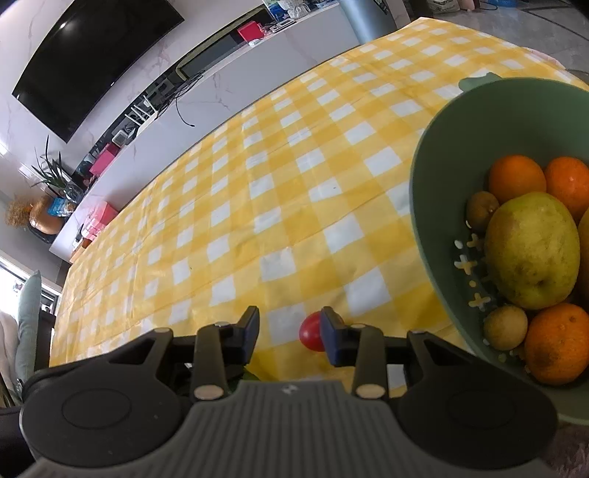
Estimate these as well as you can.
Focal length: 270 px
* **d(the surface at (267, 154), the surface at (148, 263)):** 9 inches
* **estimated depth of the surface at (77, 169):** 70 inches
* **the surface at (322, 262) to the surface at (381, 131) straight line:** 6 inches
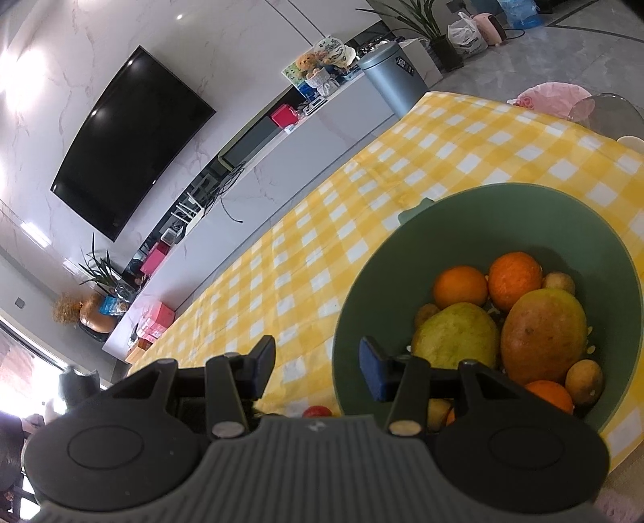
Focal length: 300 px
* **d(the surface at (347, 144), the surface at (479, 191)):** 63 inches
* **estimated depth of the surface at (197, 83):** 59 inches
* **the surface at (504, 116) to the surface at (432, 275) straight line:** 12 inches
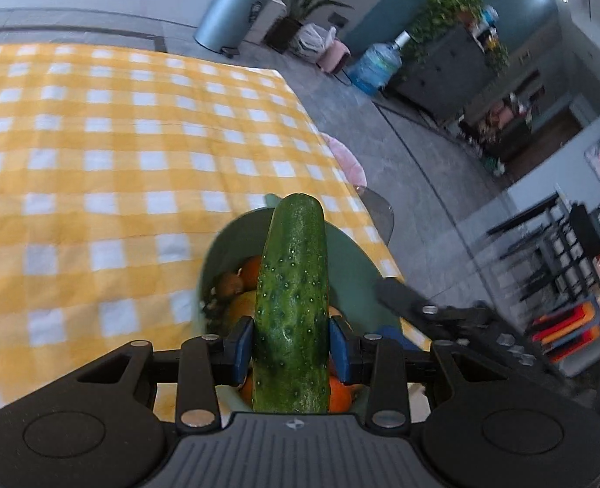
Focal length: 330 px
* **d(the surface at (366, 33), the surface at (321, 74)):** 25 inches
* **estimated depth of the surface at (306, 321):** 5 inches
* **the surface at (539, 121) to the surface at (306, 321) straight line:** 227 inches
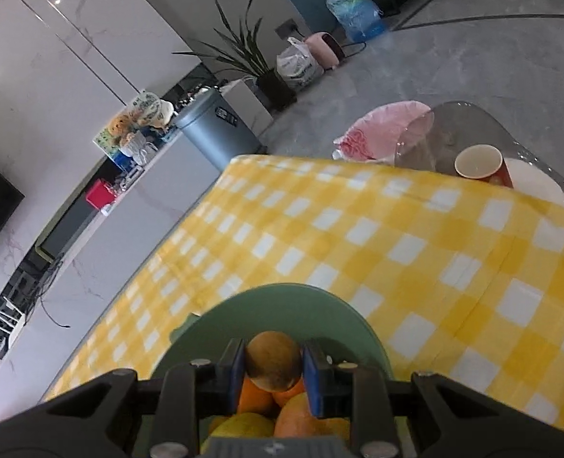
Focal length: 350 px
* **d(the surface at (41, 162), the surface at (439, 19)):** 93 inches
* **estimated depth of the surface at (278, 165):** 21 inches
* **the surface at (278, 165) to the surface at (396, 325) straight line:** 14 inches
